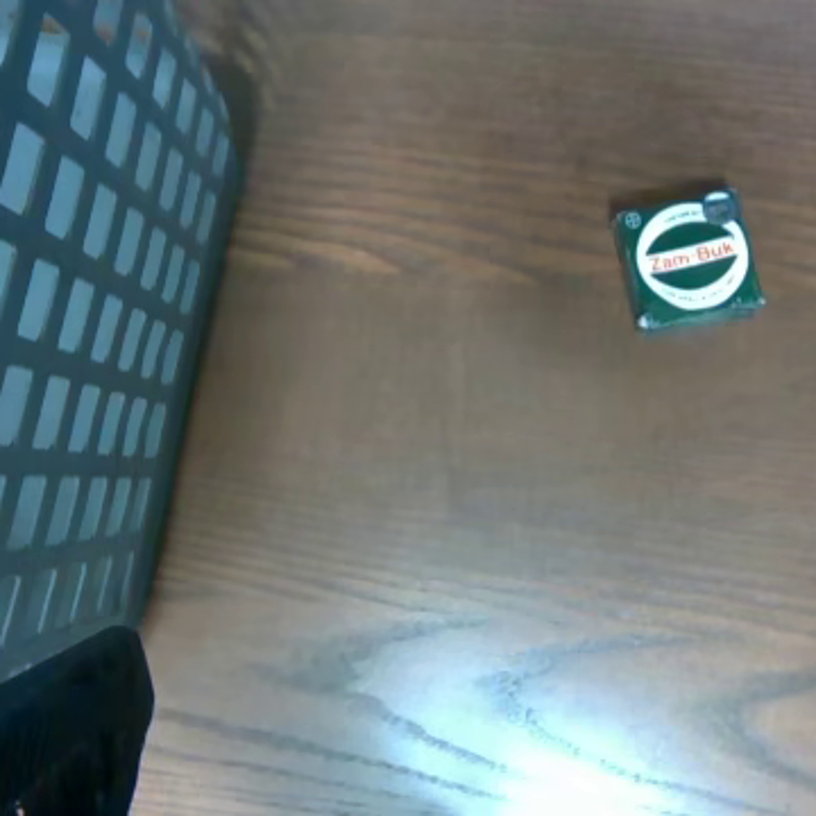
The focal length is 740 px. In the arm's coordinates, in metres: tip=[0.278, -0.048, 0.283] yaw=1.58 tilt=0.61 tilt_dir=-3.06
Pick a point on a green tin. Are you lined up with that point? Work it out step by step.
Green tin: pixel (683, 241)
Going straight down, the gripper lands at: (518, 556)
Offset right in the picture ~ 0.082 m
Offset up in the picture ~ 0.161 m
Picture right, in the arm's axes = (cos(yaw), sin(yaw)) = (cos(1.58), sin(1.58)) = (-0.009, 1.000)
Picture up, in the arm's axes = (-sin(yaw), cos(yaw)) = (-1.000, -0.009)
Move = offset right * picture right + offset up * picture up = 0.082 * (-0.009, 1.000) + 0.161 * (-1.000, -0.009) = (-0.162, 0.081) m
New position = tip + move = (0.278, -0.048) + (-0.162, 0.081) = (0.116, 0.033) m
Distance to move = sqrt((-0.162)**2 + 0.081**2) = 0.181 m
Lined up (within 0.02 m)? 0.181 >= 0.02, so no
